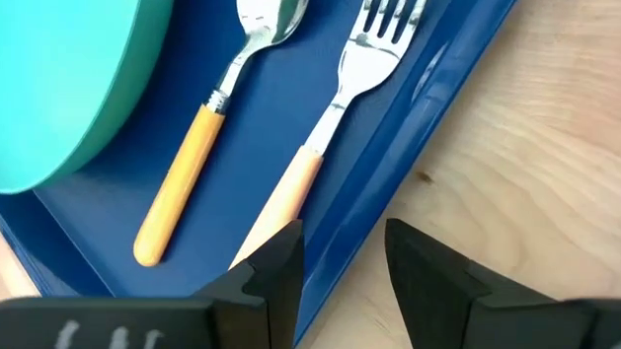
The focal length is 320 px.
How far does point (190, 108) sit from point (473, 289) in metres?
0.148

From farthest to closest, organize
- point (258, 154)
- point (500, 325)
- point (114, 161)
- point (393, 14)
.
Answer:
point (114, 161) > point (258, 154) > point (393, 14) > point (500, 325)

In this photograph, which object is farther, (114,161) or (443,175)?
(114,161)

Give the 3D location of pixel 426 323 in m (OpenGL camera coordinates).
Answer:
(0.027, -0.036, -0.075)

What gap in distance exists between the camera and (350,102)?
12.2 centimetres

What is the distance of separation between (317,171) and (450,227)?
0.174 ft

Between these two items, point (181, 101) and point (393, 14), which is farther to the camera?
point (181, 101)

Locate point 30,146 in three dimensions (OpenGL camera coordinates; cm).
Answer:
(-17.7, 1.8, -20.1)

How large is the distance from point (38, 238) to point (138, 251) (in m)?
0.103

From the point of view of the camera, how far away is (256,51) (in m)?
0.139

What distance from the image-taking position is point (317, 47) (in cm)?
13.1

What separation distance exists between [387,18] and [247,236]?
0.101m

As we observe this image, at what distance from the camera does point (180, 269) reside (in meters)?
0.165

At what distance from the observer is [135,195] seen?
181mm

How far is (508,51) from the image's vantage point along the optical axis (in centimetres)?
10.7

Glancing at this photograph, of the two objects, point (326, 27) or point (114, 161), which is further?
point (114, 161)

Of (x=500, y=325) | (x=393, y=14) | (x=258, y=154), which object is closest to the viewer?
(x=500, y=325)

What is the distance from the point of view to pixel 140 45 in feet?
0.452

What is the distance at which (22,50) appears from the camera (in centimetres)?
21.9

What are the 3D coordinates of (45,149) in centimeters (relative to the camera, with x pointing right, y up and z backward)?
(-16.4, 1.6, -19.7)

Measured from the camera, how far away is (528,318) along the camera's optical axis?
4.4cm

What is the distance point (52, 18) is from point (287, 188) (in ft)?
0.686

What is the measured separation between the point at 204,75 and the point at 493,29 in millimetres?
124
